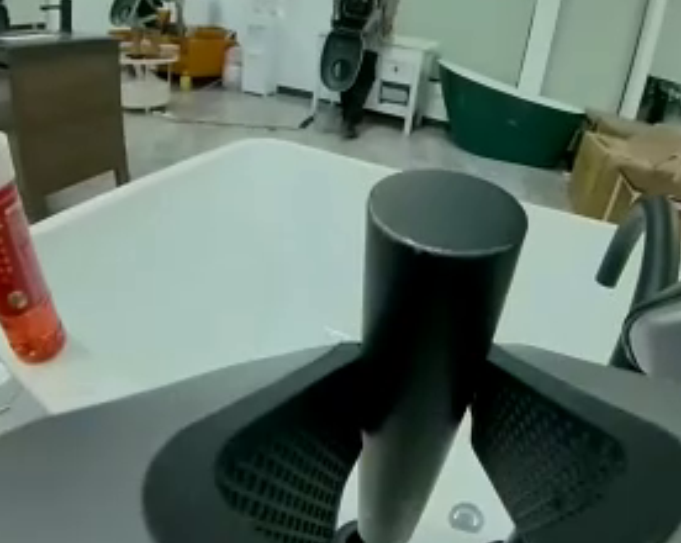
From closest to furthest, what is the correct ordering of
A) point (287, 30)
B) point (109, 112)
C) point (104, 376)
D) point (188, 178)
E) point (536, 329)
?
point (104, 376) → point (188, 178) → point (536, 329) → point (109, 112) → point (287, 30)

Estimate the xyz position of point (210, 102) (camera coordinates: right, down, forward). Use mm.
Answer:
(-1239, -1477, 3157)

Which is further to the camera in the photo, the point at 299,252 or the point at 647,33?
the point at 647,33

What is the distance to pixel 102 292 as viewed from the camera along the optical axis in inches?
23.80

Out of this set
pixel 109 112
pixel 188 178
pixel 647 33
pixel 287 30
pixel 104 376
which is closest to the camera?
pixel 104 376

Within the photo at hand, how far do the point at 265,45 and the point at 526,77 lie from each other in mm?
2583

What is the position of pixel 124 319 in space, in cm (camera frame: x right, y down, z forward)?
(-37.4, 9.7, 64.6)

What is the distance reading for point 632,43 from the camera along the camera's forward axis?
7.083ft

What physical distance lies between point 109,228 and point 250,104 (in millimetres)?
3032

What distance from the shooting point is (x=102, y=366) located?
61.0cm

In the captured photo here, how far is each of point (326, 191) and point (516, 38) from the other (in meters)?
2.951

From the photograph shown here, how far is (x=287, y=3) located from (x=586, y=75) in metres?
3.071

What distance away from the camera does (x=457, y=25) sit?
8.990 feet

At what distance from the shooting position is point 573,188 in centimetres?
222.1

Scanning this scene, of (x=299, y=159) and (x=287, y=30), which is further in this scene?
(x=287, y=30)

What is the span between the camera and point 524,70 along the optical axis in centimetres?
267.0

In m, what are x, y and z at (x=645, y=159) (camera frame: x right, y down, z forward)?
(1.698, -0.538, 1.595)

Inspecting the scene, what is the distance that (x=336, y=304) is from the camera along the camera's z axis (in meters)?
0.958

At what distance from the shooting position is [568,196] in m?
2.297

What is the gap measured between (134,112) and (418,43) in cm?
244.0

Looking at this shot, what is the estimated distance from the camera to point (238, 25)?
11.622 feet

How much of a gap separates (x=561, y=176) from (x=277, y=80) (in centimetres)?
305.2

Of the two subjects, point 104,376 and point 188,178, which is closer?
point 104,376
